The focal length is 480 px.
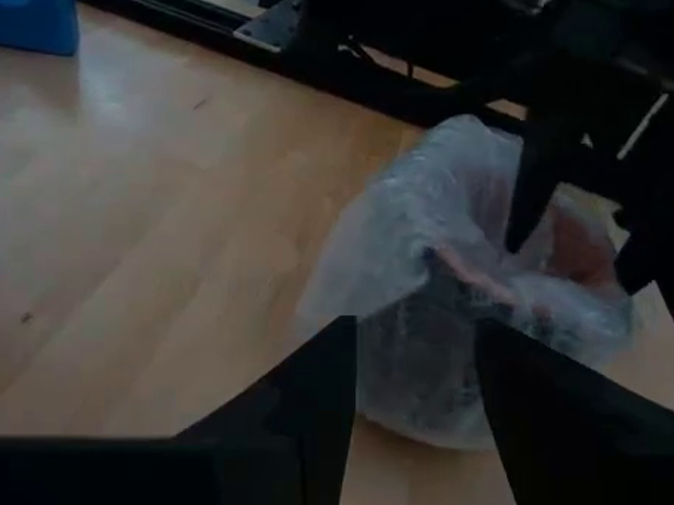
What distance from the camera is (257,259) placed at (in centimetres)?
29.3

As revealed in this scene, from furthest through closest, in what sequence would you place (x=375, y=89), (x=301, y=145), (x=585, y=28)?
1. (x=375, y=89)
2. (x=301, y=145)
3. (x=585, y=28)

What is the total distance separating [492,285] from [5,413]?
0.191m

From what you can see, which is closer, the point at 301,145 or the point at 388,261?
the point at 388,261

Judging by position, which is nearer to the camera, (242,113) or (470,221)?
(470,221)

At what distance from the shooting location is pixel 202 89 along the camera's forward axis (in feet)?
1.413

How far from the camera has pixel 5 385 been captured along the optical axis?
0.662 feet

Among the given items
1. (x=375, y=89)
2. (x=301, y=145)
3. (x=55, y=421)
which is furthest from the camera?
(x=375, y=89)

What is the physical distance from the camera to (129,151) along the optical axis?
0.338 metres

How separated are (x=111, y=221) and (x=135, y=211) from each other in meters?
0.016

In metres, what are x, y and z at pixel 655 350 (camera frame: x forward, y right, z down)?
(0.331, 0.232, 0.071)

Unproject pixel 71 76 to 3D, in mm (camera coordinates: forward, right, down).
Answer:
(390, -208, -139)

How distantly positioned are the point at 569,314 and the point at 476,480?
0.114 metres

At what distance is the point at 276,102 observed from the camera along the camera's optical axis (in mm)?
450

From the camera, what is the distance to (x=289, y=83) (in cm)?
48.8

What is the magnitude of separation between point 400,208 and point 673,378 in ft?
0.916

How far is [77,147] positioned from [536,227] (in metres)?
0.295

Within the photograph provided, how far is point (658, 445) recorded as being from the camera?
52 mm

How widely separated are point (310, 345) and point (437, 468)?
0.166 m

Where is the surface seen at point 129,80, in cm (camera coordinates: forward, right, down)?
(41.0, -17.2, -14.3)

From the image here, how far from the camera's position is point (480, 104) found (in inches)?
20.01

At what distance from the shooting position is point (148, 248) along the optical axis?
0.278m

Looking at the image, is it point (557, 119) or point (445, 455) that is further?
point (445, 455)
